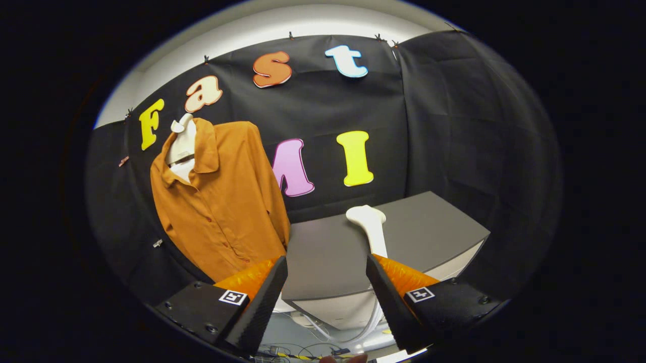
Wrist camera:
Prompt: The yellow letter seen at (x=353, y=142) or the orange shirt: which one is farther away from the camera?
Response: yellow letter

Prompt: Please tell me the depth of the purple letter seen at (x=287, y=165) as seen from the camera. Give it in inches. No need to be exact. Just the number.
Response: 30

